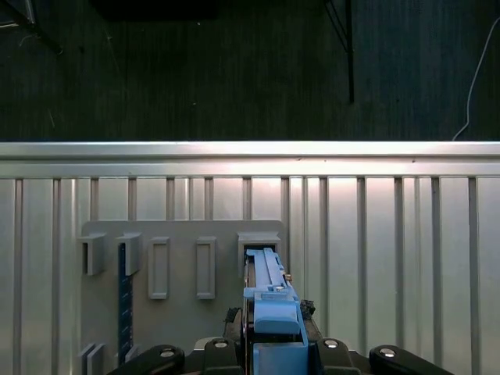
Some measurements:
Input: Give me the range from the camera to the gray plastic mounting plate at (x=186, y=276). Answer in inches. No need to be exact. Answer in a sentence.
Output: Its depth is about 12 inches.
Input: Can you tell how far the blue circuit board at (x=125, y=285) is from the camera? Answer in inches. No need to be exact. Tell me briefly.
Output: Roughly 11 inches.
